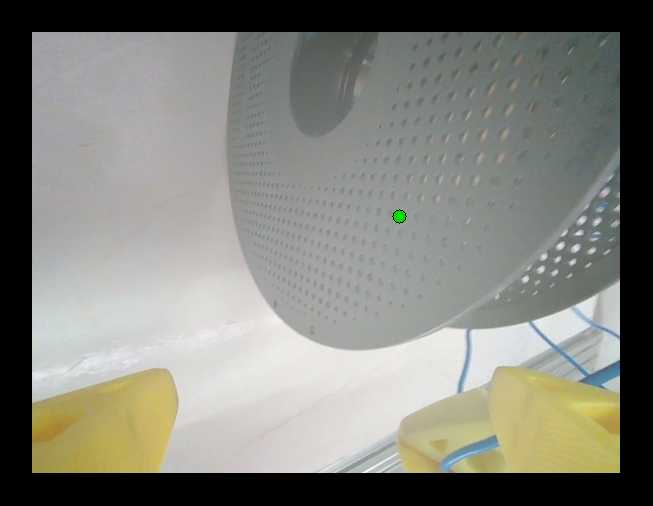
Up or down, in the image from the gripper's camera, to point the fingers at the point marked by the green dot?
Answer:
Up
